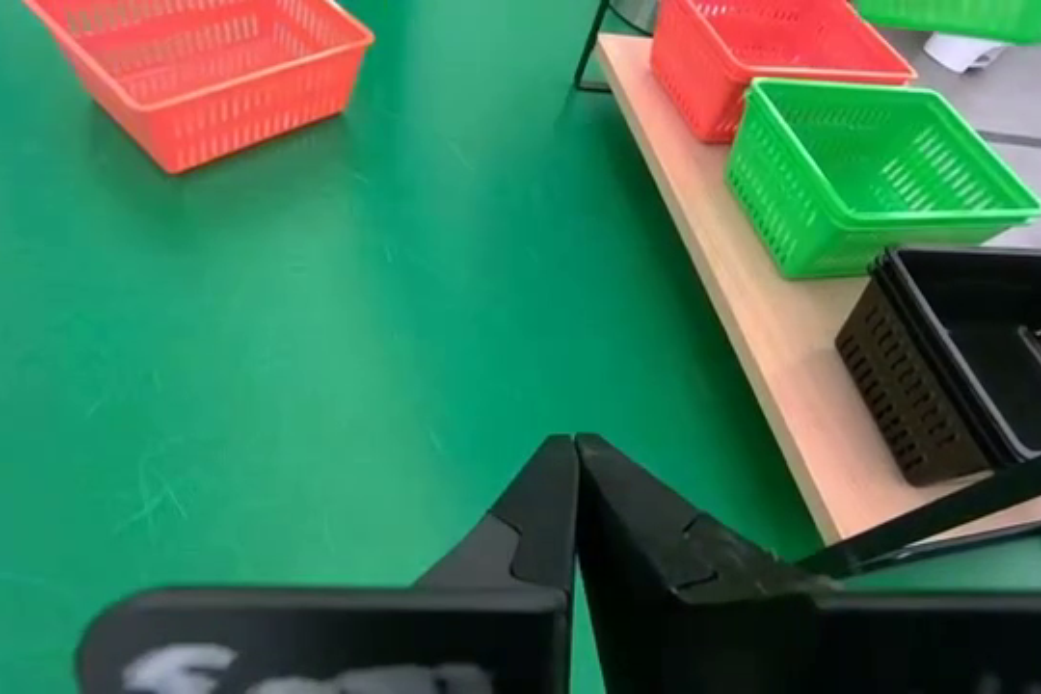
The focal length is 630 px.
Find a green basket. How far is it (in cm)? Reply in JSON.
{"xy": [864, 172], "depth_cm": 42.1}
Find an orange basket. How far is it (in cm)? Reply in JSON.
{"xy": [257, 85], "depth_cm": 34.7}
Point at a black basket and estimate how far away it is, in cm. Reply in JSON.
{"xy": [980, 340], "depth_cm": 34.3}
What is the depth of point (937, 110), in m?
0.391
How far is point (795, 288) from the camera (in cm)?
35.7
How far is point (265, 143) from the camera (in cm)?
38.9
